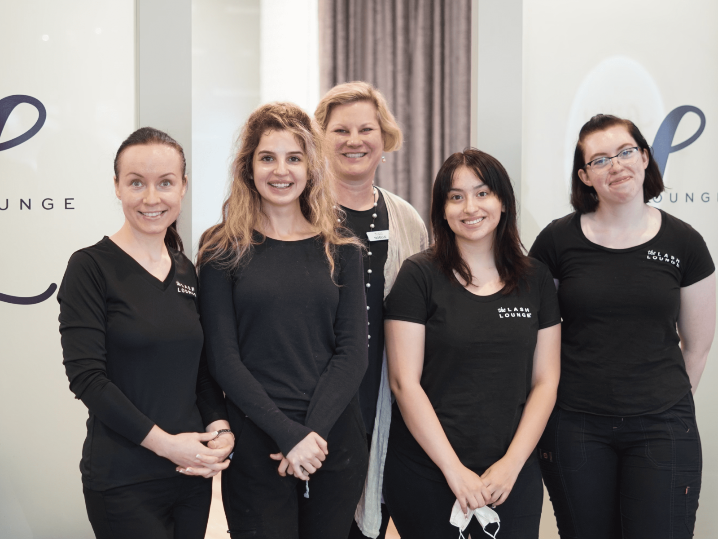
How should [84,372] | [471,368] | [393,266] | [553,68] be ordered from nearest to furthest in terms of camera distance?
[84,372] → [471,368] → [393,266] → [553,68]

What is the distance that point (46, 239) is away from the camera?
2.29m

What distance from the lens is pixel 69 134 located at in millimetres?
2276

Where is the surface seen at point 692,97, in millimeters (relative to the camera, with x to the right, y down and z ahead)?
(1347, -695, 2578)

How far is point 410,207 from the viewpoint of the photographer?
2.25 metres

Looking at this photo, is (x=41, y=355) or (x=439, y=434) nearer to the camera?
(x=439, y=434)

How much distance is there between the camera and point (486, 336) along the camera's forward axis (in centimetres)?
173

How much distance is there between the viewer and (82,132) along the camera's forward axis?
228cm

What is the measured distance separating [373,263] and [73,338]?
3.09 feet

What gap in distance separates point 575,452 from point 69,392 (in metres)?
1.75

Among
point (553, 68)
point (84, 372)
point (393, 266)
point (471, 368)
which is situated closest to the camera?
point (84, 372)

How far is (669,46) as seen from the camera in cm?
254

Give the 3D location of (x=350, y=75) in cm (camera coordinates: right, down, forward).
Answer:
(-5, -128, 418)

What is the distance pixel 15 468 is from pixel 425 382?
159 cm

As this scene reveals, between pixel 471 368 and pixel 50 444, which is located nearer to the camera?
pixel 471 368

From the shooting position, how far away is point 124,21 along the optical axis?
7.46 feet

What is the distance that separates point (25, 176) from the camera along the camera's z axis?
7.47 feet

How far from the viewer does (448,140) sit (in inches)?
163

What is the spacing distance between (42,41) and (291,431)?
170cm

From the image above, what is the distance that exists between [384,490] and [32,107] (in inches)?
70.2

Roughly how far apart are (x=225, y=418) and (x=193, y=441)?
0.13 metres

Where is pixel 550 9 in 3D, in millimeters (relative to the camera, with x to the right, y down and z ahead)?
(745, -1012, 2482)

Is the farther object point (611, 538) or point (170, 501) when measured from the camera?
point (611, 538)
